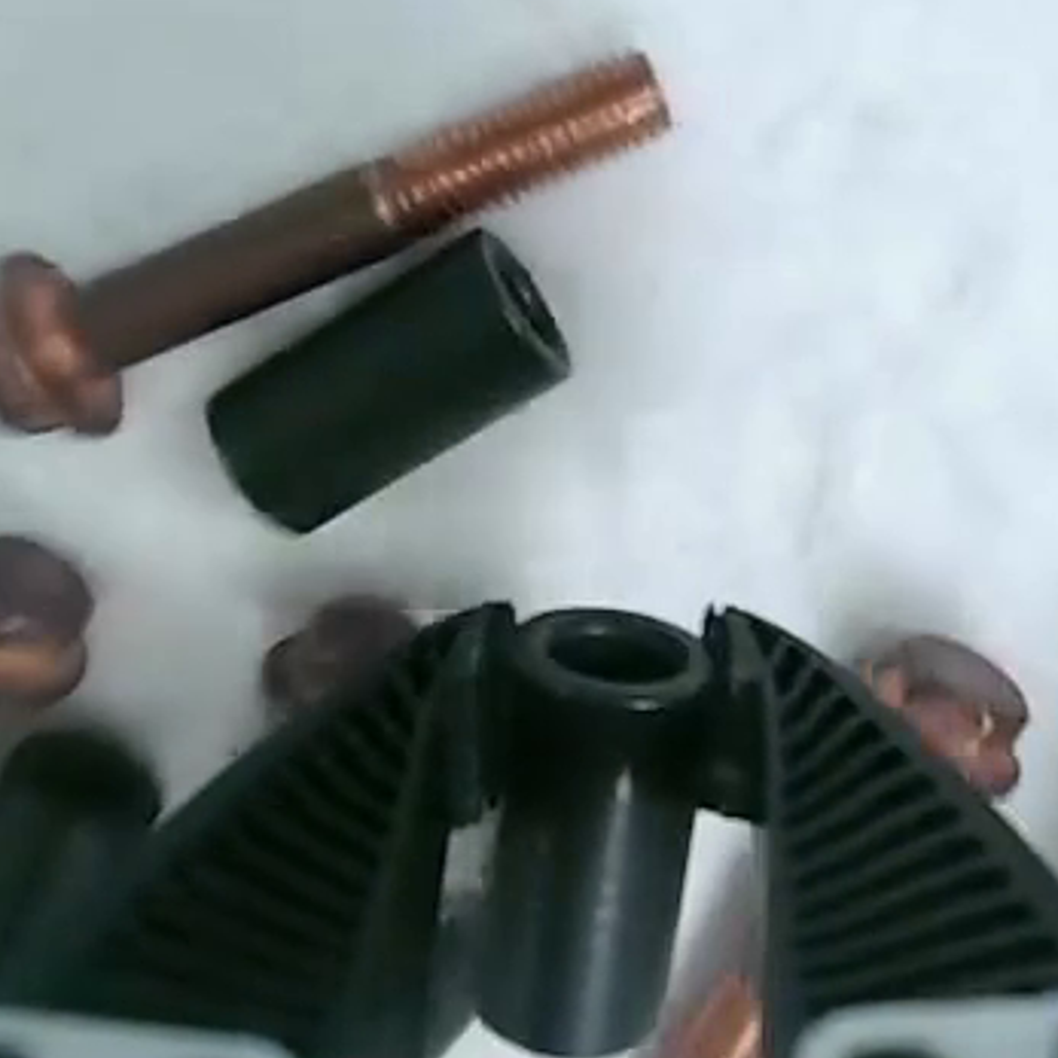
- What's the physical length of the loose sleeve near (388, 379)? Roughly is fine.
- Roughly 36 mm.
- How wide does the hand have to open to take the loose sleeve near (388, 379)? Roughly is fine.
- Roughly 17 mm.
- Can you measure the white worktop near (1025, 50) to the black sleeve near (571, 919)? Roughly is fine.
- Roughly 94 mm.
